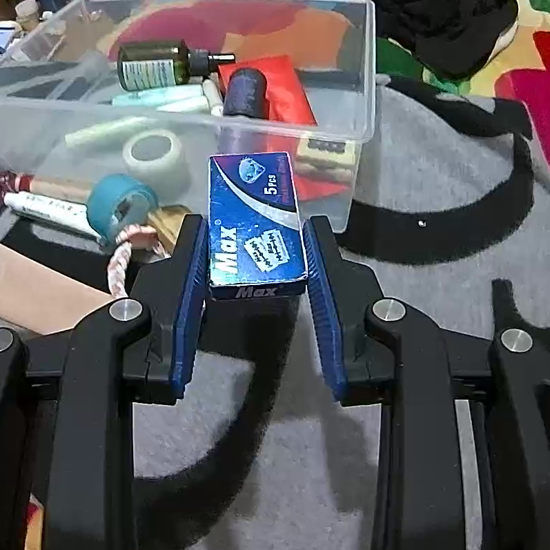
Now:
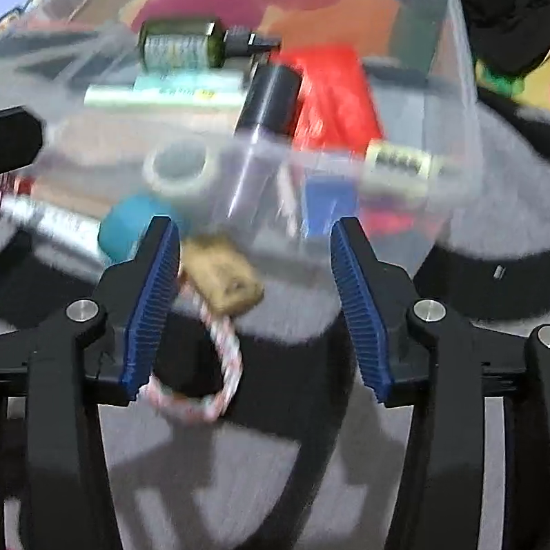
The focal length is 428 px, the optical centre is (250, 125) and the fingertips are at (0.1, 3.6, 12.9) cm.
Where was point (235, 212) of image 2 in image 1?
[196, 186]
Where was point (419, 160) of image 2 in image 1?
[346, 140]
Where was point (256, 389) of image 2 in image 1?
[216, 321]
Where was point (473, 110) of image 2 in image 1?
[373, 87]
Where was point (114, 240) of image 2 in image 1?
[97, 214]
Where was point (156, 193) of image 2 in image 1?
[132, 173]
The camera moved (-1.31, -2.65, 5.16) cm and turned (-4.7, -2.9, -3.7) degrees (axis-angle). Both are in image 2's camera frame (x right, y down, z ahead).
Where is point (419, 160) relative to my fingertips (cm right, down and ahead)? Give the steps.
Match in image 1: (346, 140)
Lens distortion: too large to triangulate
Depth by eye ≈ 20.2 cm
Right of the camera ≈ 8.5 cm
Down from the camera ≈ 1.8 cm
From the fingertips = (right, down, depth) - fingertips = (8.5, 1.8, 20.2) - (0.1, 3.6, 12.9) = (8.4, -1.8, 7.3) cm
Between the fingers? no
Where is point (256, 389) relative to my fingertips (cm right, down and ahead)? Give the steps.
Match in image 1: (216, 321)
Lens distortion: too large to triangulate
Depth by eye ≈ 14.3 cm
Right of the camera ≈ 0.2 cm
Down from the camera ≈ 10.2 cm
From the fingertips = (right, down, depth) - fingertips = (0.2, 10.2, 14.3) - (0.1, 3.6, 12.9) = (0.1, 6.6, 1.4) cm
Between the fingers? no
